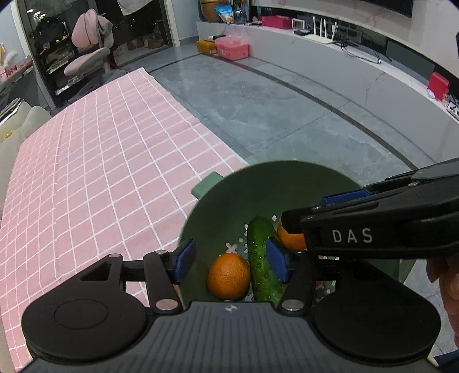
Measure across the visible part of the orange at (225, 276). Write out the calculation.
Actual size ≈ 4.0 cm
Edges: (207, 276), (250, 276)
Size in pixels = 250 - 207 = 43 px
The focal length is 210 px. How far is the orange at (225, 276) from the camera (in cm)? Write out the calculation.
Distance from the camera = focal length * actual size / size in pixels = 210 * 4.0 / 43 = 19.5 cm
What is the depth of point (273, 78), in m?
1.376
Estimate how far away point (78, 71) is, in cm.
127.7
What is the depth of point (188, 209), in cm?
28.9
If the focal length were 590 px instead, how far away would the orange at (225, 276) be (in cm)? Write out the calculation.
Distance from the camera = focal length * actual size / size in pixels = 590 * 4.0 / 43 = 54.9 cm
